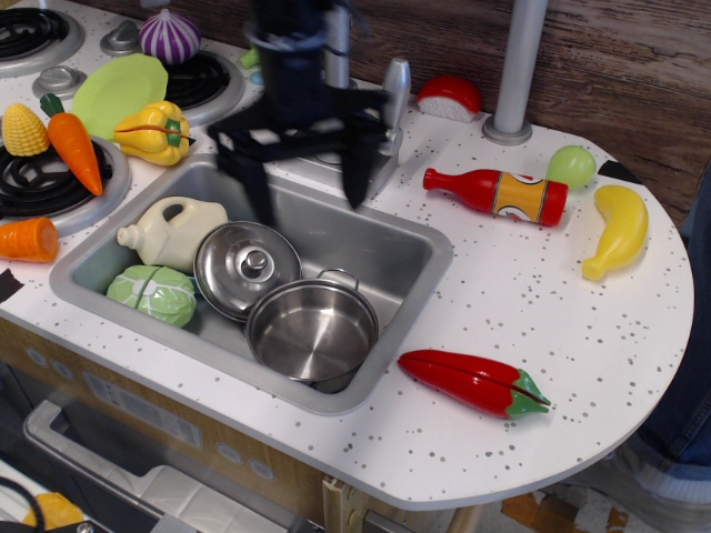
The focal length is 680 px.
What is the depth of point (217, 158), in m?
0.368
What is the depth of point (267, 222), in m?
0.396
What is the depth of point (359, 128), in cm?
37.6
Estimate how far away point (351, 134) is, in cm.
37.9
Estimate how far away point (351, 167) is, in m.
0.384
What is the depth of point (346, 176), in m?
0.409
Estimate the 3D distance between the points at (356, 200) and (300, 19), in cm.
11.8
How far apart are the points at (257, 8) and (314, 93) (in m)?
0.051
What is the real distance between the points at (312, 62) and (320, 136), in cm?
5.1
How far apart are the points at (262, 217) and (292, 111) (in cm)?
6.9
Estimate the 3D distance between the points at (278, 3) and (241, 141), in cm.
7.9
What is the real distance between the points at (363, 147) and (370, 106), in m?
0.023
